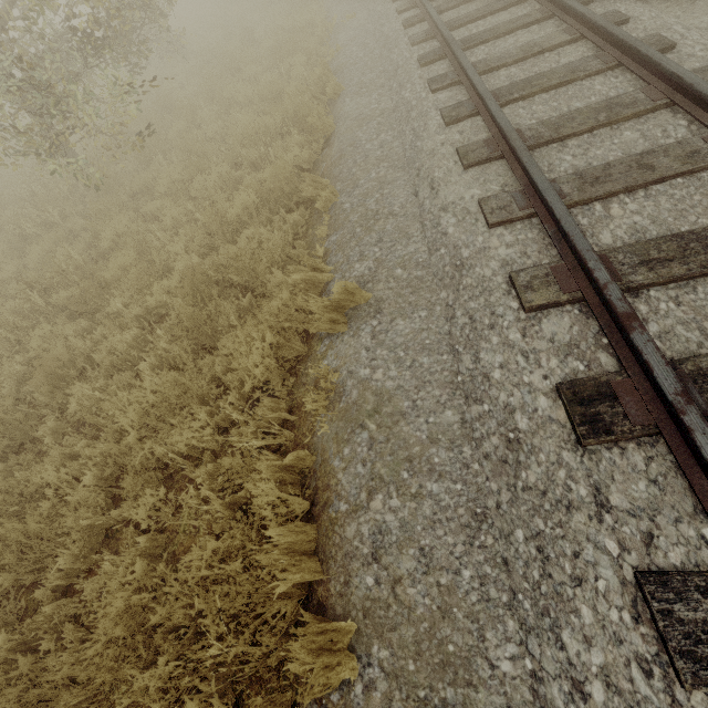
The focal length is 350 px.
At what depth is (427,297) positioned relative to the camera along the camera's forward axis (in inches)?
128

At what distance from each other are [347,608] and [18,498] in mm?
3853

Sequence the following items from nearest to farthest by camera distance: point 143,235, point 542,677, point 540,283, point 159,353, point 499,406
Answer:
point 542,677 → point 499,406 → point 540,283 → point 159,353 → point 143,235

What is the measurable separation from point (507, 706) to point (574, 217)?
133 inches

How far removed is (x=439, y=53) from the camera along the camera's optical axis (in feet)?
18.3

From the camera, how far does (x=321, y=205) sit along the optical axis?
4.76m

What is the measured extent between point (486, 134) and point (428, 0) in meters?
4.77

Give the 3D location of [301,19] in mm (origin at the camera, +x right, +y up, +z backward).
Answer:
(-1508, 9601, -10156)

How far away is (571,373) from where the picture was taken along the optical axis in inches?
91.7

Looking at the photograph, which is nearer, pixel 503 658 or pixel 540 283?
pixel 503 658

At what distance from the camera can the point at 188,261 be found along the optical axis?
519cm

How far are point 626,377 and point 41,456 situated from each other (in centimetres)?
614

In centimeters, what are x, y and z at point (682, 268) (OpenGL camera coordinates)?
(226, 59, -244)

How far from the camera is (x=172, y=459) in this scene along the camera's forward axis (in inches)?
147

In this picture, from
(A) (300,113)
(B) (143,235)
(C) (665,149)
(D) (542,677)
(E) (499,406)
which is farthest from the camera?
(A) (300,113)

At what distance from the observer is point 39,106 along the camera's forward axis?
670 cm

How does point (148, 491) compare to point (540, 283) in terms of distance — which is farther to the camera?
point (148, 491)

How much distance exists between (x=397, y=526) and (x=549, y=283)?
2.08 meters

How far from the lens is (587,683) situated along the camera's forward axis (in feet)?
5.25

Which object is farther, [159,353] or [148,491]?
[159,353]

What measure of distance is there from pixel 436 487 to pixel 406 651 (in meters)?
0.89

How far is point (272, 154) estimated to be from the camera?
645 cm

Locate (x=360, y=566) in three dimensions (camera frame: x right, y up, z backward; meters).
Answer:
(0.04, -1.36, -2.26)
